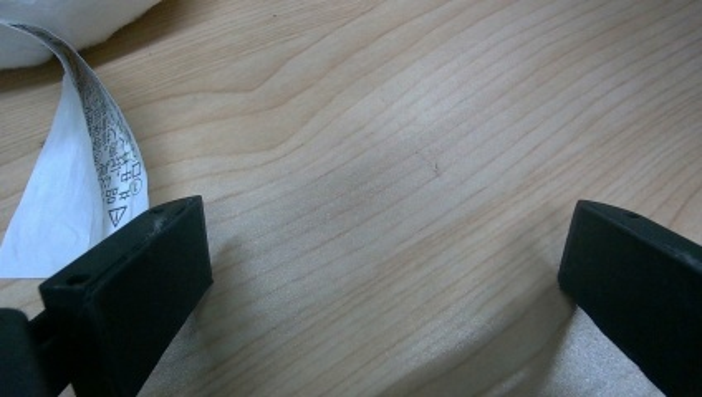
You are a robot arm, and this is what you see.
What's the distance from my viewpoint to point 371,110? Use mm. Point 371,110 sits about 119 millimetres away.
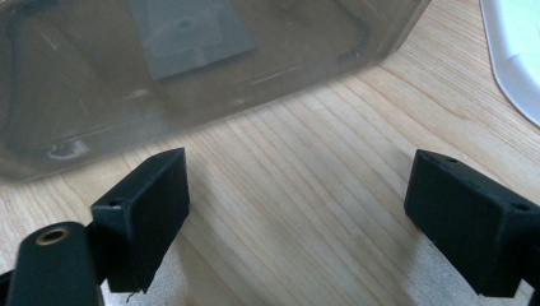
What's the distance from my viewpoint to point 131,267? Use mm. Point 131,267 sits about 62 millimetres away.
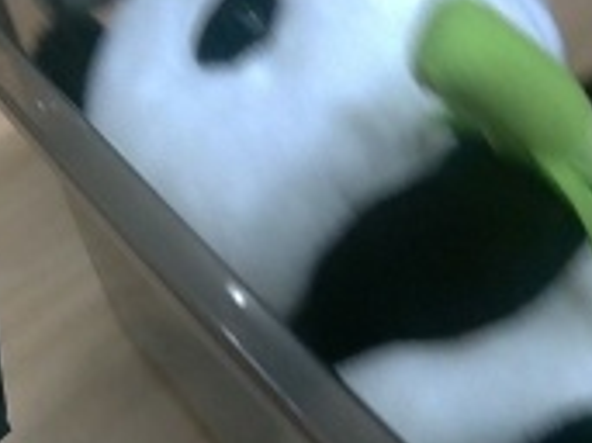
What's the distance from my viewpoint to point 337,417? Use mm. Point 337,417 sits about 114 millimetres away.
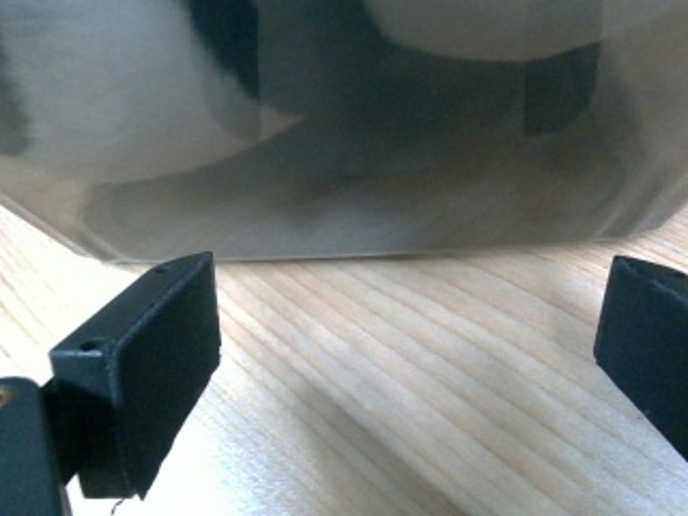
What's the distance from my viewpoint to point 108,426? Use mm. Point 108,426 sits about 63 millimetres away.
